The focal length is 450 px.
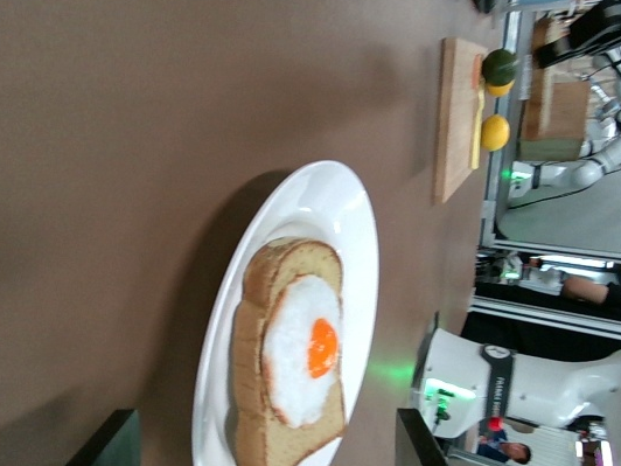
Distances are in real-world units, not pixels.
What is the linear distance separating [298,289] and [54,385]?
0.136 metres

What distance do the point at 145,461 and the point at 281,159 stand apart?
7.07 inches

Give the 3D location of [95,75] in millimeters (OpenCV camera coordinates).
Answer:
(-75, -55, 156)

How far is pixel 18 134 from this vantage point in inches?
5.29

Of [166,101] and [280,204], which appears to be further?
[280,204]

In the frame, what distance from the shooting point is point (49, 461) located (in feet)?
0.508

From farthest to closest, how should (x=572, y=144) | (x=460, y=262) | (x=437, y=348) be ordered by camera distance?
(x=572, y=144), (x=460, y=262), (x=437, y=348)

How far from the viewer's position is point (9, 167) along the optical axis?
133 millimetres

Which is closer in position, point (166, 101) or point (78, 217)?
point (78, 217)

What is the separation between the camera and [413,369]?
754 millimetres

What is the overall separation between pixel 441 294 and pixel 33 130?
34.33 inches

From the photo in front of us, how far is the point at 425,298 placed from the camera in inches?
29.78

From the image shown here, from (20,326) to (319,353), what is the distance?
0.163 meters

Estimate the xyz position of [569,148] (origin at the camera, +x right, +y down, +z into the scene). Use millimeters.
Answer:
(1493, -484, 2660)

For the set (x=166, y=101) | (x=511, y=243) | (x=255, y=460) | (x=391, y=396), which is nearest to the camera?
(x=166, y=101)

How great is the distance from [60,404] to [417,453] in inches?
4.91

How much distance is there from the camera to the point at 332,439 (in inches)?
12.11

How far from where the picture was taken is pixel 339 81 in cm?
34.2

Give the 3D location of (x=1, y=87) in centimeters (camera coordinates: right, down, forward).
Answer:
(-9.0, -4.2, 12.9)

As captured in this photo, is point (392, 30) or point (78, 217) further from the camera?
point (392, 30)

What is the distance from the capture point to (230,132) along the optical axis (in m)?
0.230

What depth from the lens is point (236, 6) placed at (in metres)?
0.222

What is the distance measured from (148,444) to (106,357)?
0.055 metres
